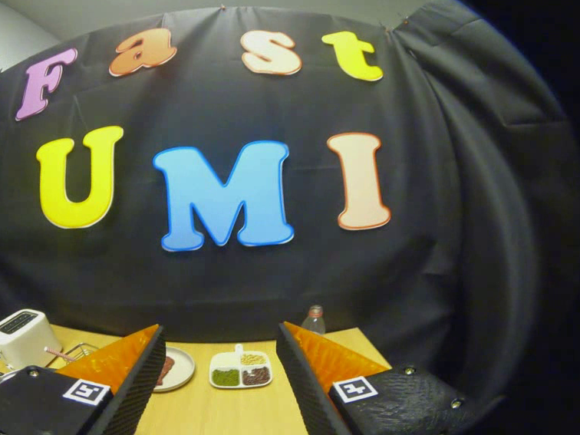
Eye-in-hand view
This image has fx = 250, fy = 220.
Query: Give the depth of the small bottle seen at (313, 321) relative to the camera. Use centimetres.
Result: Around 51.7 centimetres.
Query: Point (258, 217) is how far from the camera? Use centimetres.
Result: Around 61.2 centimetres.
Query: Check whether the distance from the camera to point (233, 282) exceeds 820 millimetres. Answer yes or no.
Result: No.
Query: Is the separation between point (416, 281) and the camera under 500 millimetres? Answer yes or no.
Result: No.
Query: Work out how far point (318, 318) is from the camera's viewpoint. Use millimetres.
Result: Around 520 millimetres.
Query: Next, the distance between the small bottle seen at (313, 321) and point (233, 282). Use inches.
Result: Around 9.7 inches.
